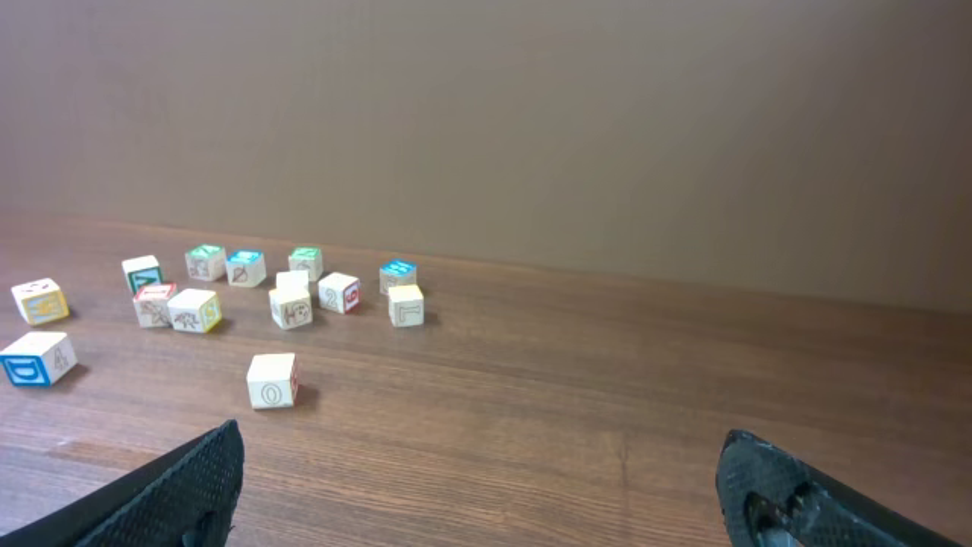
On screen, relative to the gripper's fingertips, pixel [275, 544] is lower.
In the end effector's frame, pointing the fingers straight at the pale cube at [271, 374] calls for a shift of 156 mm to the left and 147 mm down.
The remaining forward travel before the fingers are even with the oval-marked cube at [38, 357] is 235 mm.
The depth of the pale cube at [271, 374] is 360 mm.
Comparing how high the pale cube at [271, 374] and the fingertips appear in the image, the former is higher.
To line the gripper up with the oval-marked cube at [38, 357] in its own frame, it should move 337 mm to the left and 142 mm down.
